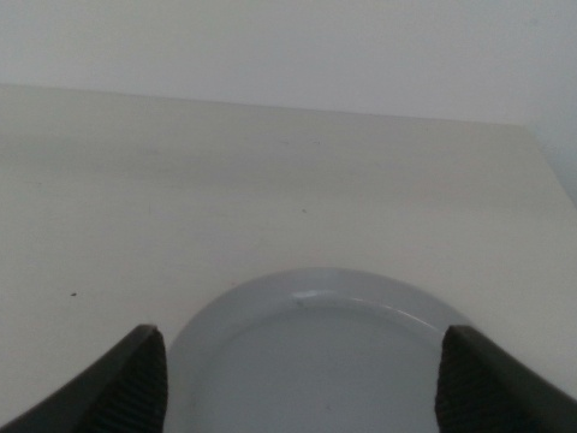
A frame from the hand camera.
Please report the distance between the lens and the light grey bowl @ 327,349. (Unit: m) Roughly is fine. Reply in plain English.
The light grey bowl @ 327,349 is at a depth of 0.31 metres.
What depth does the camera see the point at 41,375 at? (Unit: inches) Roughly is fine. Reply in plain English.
The point at 41,375 appears at a camera distance of 11 inches.
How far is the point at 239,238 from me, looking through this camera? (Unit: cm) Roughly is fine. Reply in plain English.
The distance from the camera to the point at 239,238 is 41 centimetres.
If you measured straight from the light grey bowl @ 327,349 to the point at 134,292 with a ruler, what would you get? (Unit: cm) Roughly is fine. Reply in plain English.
The light grey bowl @ 327,349 and the point at 134,292 sit about 13 centimetres from each other.
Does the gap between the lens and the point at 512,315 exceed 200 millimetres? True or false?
True
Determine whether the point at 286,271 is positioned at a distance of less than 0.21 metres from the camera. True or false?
False
